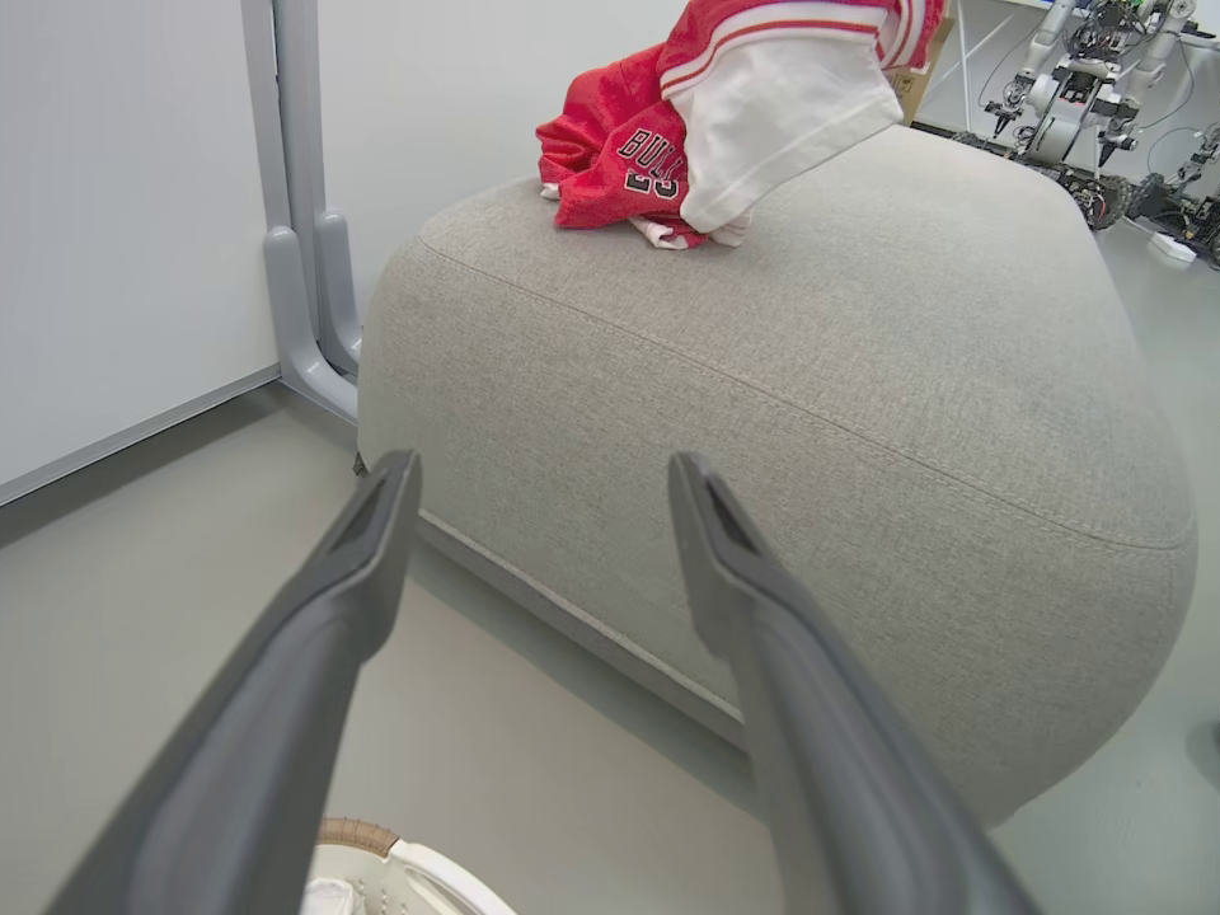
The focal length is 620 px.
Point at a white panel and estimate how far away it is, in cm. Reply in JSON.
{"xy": [793, 89], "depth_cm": 33.2}
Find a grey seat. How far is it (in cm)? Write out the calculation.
Position in the image: (793, 380)
Endpoints: (375, 288), (1198, 556)
Size in the image = √((1198 - 375)² + (556 - 288)²) = 866 px
Real size ≈ 51.8 cm
Distance = focal length × real size / size in the image = 620 × 51.8 / 866 = 37.1 cm
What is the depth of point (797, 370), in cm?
35.0
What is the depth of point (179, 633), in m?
0.524
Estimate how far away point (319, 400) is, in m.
0.709
